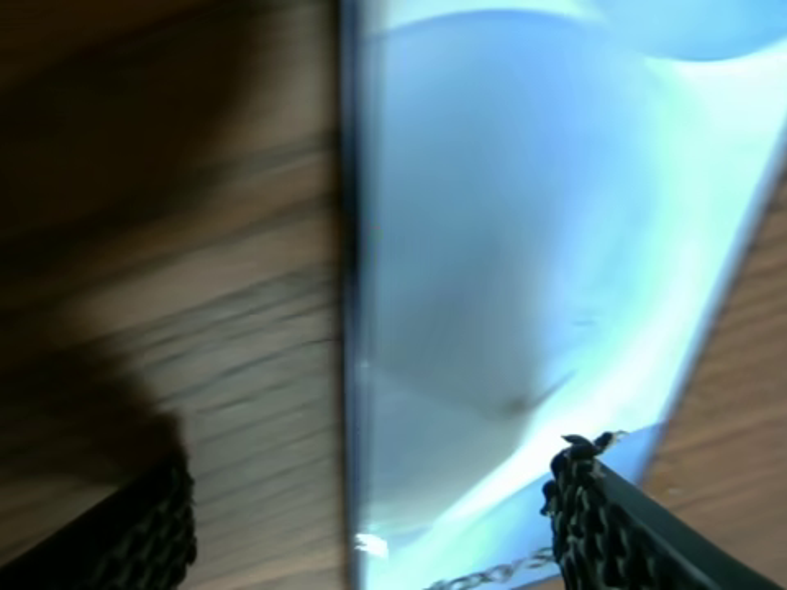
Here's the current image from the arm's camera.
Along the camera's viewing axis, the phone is 7.9 centimeters out.
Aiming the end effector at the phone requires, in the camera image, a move up.
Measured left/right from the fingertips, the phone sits 3.3 centimeters right.
